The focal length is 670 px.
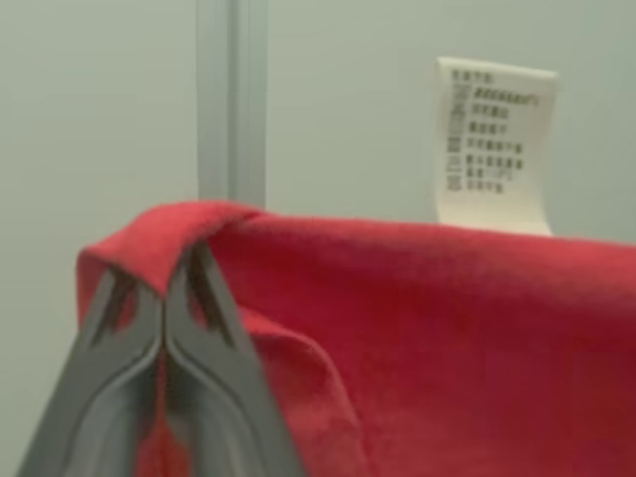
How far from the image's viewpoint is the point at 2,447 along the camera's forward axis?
0.548m

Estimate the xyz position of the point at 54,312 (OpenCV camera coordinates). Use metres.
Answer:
(-0.231, 0.067, 0.559)

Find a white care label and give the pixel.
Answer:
[492, 145]

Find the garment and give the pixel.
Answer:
(625, 450)

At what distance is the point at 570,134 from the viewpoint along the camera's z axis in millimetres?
780

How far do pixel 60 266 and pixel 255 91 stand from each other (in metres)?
0.240

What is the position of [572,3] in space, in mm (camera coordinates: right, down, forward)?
(257, -245, 759)

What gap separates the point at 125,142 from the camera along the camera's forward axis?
22.29 inches

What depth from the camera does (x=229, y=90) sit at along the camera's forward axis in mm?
604

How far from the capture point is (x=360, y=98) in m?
0.661

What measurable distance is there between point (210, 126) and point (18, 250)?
0.208 metres

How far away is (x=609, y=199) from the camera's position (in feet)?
2.710

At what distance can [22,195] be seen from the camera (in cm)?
53.1

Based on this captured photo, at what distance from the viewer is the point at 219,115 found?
0.602 metres
